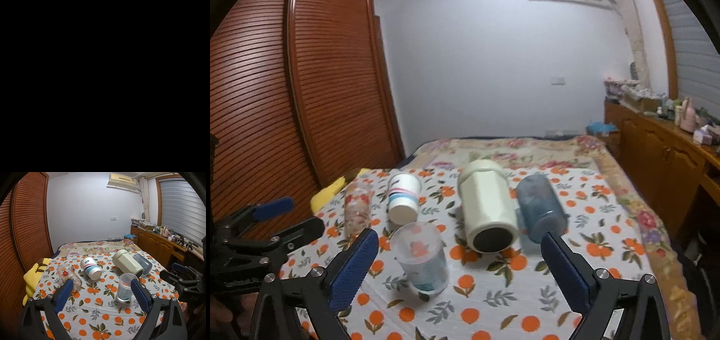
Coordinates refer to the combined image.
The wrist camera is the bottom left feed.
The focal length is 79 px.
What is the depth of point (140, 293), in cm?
8.0
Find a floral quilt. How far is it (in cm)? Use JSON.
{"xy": [97, 247], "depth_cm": 130.6}
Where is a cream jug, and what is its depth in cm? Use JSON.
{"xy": [126, 264], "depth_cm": 30.5}
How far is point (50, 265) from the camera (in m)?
0.383
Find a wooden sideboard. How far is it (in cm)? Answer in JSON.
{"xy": [161, 245], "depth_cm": 124.7}
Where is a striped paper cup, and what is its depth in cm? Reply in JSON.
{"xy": [90, 268], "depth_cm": 30.0}
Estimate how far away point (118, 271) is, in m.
0.368
